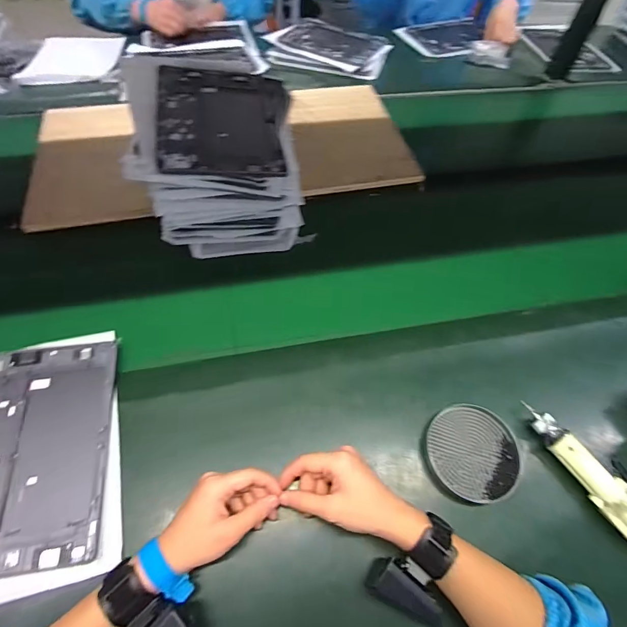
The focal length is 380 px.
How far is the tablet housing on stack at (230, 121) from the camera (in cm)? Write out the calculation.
Opposite edges: (155, 119), (286, 119)
Actual span ≈ 19.3 cm
Apparent span = 286 - 155 = 131 px
Depth = focal length · actual span / apparent span = 380 · 19.3 / 131 = 56.0 cm
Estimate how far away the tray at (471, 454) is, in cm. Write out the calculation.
Opposite edges: (472, 405), (472, 503)
Actual span ≈ 12.4 cm
Apparent span = 503 - 405 = 98 px
Depth = focal length · actual span / apparent span = 380 · 12.4 / 98 = 48.1 cm
